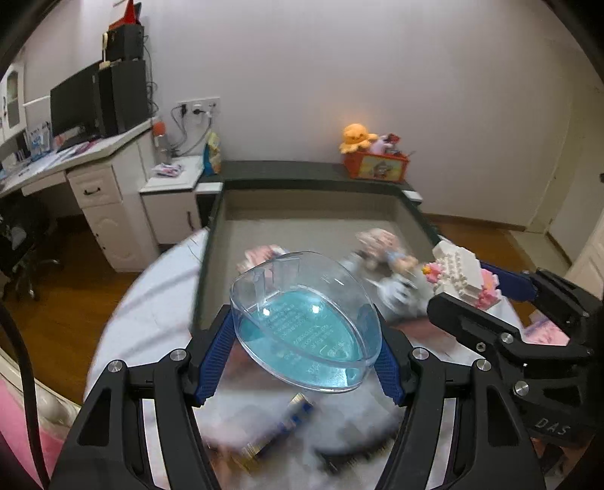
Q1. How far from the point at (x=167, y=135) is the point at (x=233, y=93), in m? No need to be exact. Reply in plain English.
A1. The point at (x=167, y=135) lies at a distance from the point at (x=233, y=93) of about 0.44m.

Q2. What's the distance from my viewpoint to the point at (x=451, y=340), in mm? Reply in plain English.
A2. From the lens, the point at (x=451, y=340) is about 203mm away.

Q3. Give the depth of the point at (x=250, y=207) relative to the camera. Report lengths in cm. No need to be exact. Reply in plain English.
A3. Relative to the camera, the point at (x=250, y=207) sits at a depth of 33cm.

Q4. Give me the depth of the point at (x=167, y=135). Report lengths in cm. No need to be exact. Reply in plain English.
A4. The z-distance from the camera to the point at (x=167, y=135) is 104cm.

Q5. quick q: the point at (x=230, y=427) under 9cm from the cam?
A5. no

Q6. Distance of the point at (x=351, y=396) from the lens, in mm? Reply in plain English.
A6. The range from the camera to the point at (x=351, y=396) is 166mm.

